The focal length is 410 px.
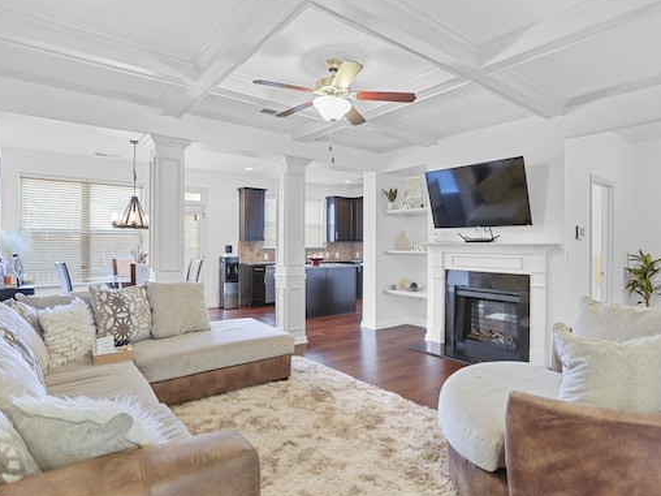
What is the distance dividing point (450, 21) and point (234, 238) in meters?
6.41

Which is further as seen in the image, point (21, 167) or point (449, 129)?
point (21, 167)

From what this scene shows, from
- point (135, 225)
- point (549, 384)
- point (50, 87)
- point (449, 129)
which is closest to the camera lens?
point (549, 384)

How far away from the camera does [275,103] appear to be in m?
3.70

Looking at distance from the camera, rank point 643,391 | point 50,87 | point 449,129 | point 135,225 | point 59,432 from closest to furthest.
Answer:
point 59,432, point 643,391, point 50,87, point 449,129, point 135,225

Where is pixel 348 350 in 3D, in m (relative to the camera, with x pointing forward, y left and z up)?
(4.64, -0.21, -1.18)

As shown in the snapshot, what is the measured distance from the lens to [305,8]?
213 centimetres

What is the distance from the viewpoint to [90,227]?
6790 millimetres

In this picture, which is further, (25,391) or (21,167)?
(21,167)

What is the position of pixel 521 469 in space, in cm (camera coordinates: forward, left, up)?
(145, -69, -80)

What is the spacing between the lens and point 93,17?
98.9 inches

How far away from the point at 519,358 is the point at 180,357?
3356mm

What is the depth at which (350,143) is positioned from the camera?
17.5ft

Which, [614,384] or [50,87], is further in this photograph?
[50,87]

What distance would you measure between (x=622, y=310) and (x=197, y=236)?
7.00m

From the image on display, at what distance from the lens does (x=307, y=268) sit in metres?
6.68

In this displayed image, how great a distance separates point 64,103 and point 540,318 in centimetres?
486

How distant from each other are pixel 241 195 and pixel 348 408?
19.1 ft

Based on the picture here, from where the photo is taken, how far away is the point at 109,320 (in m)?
3.15

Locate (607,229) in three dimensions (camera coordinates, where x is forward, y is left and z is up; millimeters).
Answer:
(4811, -3375, 222)

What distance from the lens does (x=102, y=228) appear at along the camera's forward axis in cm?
689

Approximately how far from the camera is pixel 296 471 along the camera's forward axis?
215 cm

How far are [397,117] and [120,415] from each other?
3789 mm
